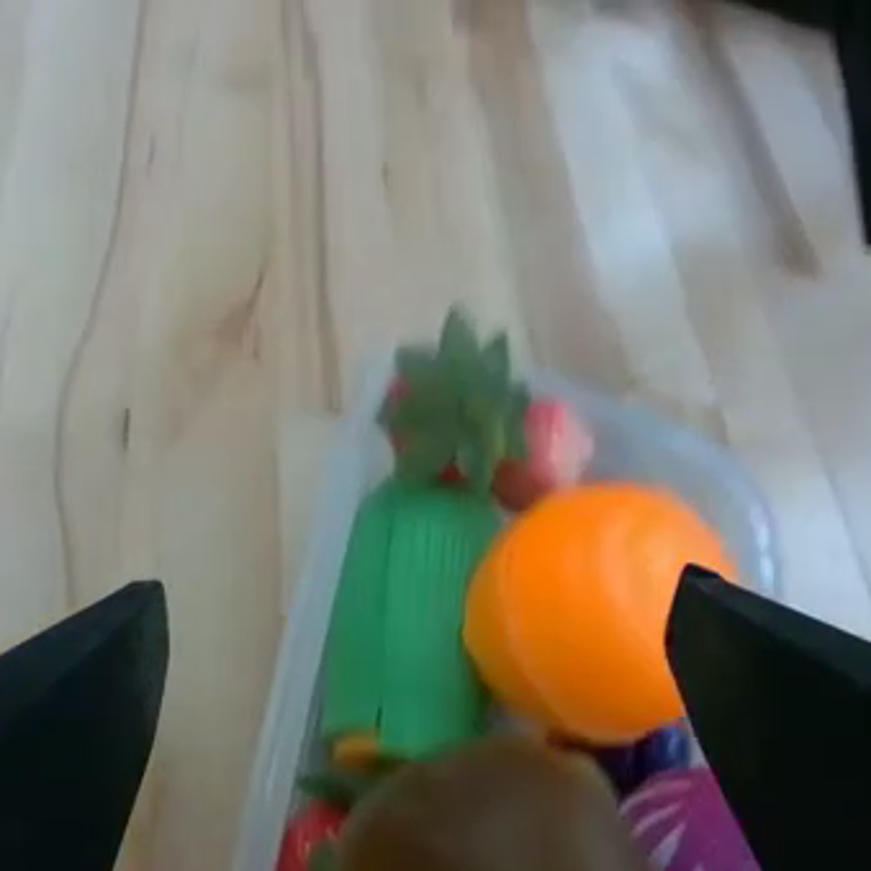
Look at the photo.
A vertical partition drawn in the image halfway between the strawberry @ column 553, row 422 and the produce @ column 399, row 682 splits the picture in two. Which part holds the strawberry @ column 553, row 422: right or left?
Right.
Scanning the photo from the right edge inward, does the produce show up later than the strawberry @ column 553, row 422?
Yes.
